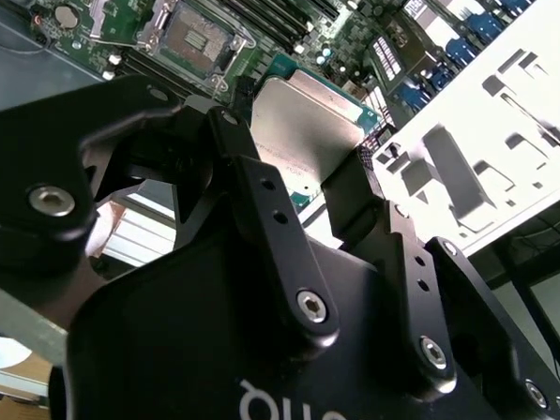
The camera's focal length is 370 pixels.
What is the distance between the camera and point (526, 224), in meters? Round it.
1.69 m
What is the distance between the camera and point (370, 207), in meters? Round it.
0.14 m
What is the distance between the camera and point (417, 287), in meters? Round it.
0.09 m
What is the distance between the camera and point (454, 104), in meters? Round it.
0.25 m
